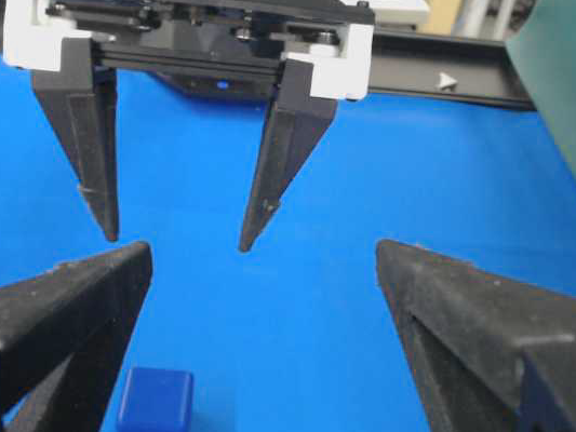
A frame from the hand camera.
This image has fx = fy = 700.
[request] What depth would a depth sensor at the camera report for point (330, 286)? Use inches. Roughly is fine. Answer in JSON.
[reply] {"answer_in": 22}
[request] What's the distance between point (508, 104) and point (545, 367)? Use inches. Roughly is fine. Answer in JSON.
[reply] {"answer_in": 31}
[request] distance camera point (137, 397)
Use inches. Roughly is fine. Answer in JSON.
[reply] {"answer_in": 15}
